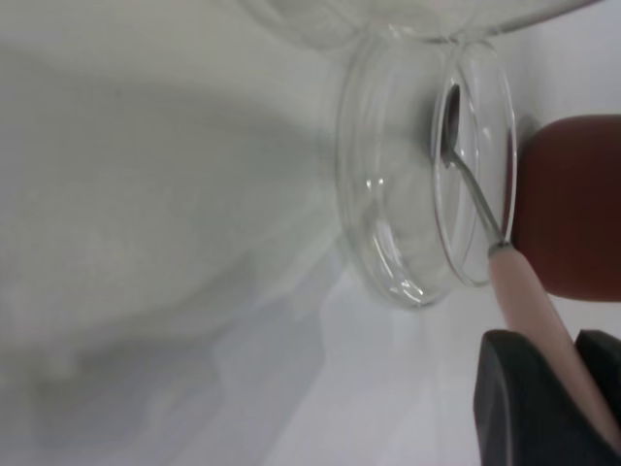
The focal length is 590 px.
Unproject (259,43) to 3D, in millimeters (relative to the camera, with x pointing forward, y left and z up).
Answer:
(136, 13, 45)

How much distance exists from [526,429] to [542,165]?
219 mm

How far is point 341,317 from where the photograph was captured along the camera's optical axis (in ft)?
0.56

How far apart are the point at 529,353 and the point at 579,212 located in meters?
0.18

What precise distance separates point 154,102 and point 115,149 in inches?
0.51

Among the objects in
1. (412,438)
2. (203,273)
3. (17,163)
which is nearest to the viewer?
(17,163)

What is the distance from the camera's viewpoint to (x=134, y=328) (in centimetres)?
11.1

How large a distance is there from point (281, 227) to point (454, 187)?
0.11m

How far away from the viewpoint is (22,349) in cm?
9.3

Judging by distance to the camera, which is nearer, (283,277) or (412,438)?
(283,277)

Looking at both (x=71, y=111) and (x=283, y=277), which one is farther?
(x=283, y=277)

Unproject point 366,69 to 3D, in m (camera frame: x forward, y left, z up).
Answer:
(0.175, -0.014, 0.050)

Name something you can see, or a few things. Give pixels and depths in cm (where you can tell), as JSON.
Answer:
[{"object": "lid", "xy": [388, 262], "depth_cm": 19.4}, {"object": "spoon", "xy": [524, 291]}]

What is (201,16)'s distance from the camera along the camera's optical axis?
0.12m

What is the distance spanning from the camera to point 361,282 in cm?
18.0

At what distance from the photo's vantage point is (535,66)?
1.077 ft

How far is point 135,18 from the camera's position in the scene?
0.353ft

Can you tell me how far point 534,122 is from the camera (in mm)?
330
